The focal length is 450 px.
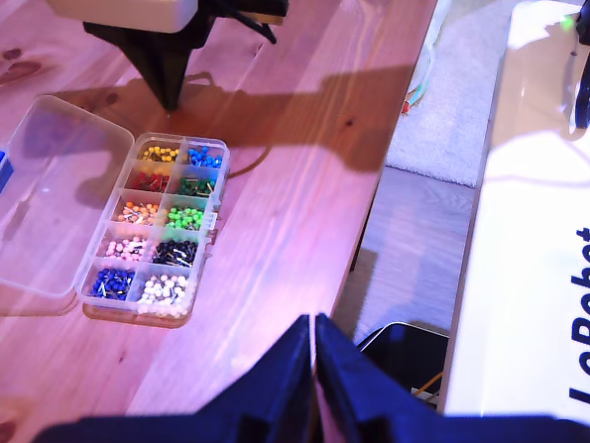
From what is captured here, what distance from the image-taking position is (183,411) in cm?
23.7

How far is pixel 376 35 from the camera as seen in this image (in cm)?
41.2

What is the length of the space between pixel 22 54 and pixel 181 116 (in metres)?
0.16

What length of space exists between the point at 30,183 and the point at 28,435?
16.9 cm

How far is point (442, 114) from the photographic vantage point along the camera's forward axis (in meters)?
1.44

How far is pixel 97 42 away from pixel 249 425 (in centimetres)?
42.2

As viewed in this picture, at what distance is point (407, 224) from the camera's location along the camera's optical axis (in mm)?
1227

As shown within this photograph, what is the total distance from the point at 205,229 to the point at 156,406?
105 millimetres

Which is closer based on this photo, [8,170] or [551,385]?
[551,385]

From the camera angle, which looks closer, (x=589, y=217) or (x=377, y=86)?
(x=589, y=217)

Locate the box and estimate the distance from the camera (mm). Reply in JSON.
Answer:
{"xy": [163, 226], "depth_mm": 286}

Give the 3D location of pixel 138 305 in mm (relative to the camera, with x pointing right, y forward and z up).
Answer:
(-89, 254, -48)

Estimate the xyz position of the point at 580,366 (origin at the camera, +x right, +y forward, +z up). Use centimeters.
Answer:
(14.4, 22.5, -7.3)

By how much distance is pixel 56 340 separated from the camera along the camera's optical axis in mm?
257

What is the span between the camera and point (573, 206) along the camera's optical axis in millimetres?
282

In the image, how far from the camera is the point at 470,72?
155.2cm

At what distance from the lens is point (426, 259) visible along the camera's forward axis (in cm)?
116.7
